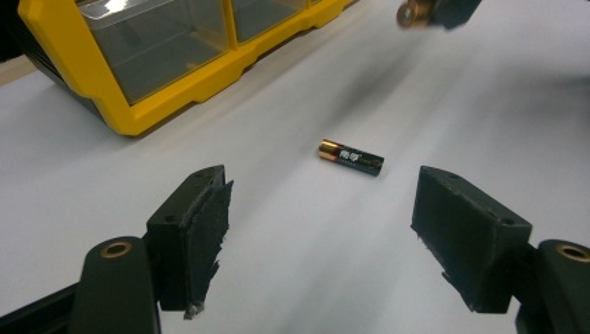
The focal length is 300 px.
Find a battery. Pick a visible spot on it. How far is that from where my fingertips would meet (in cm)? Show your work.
Where the fingertips would meet: at (320, 187), depth ~ 11.4 cm
Battery: at (349, 156), depth ~ 23.0 cm
Forward = object depth - fingertip depth = 23.0 - 11.4 = 11.6 cm
Right of the fingertips ~ 3.2 cm
Down from the fingertips ~ -1.6 cm
Distance = sqrt(forward**2 + right**2 + down**2) = sqrt(11.6**2 + 3.2**2 + (-1.6)**2) = 12.1 cm
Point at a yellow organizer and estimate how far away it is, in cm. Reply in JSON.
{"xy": [146, 56], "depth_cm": 23.2}
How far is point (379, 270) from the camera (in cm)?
18.7
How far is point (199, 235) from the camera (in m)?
0.08
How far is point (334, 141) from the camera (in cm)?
25.7
